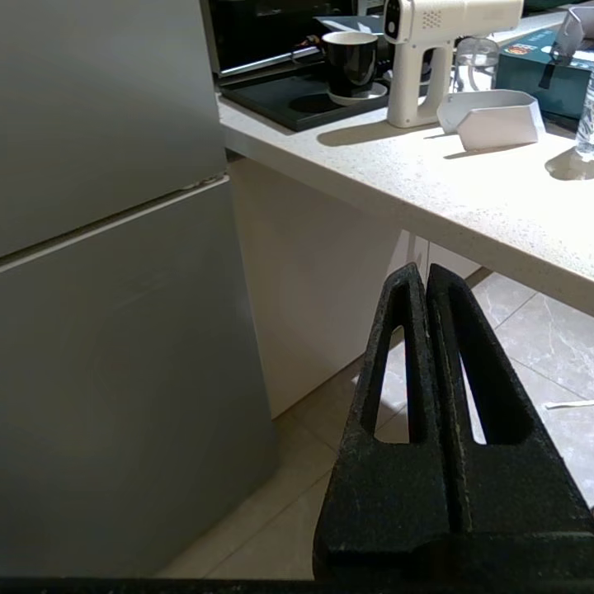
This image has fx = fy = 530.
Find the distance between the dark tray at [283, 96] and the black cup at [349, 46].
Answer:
approximately 0.144 m
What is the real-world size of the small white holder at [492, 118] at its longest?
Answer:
approximately 0.138 m
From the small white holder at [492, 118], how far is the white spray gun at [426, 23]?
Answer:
approximately 0.157 m
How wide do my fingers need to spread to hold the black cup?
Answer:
approximately 0.075 m
